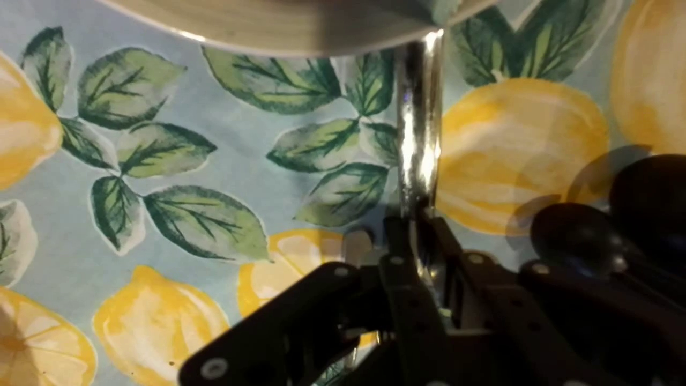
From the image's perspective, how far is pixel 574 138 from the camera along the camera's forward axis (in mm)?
159

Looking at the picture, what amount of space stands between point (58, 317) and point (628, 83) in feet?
0.861

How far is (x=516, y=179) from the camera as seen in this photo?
0.165 meters

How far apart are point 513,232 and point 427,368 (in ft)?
0.391

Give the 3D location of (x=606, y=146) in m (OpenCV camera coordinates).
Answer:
(0.107, -0.020, 0.162)

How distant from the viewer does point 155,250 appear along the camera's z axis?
0.557 feet

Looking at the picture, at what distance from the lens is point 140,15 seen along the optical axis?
106 millimetres

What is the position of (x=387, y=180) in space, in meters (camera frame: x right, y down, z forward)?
(0.017, -0.006, 0.162)

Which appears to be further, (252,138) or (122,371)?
(122,371)

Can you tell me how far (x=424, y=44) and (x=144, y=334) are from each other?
17.9 cm

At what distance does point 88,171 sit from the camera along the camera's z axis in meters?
0.154

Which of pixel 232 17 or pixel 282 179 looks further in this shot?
pixel 282 179

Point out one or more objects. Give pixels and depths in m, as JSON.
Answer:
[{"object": "shiny silver metal utensil", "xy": [418, 124], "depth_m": 0.149}, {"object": "white plate", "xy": [256, 27], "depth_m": 0.112}, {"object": "lemon-print tablecloth", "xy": [230, 128], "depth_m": 0.150}]

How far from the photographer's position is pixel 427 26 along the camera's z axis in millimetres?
110

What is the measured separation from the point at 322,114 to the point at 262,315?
0.080 m

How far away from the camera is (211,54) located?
138mm

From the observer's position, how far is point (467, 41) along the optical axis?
0.466ft
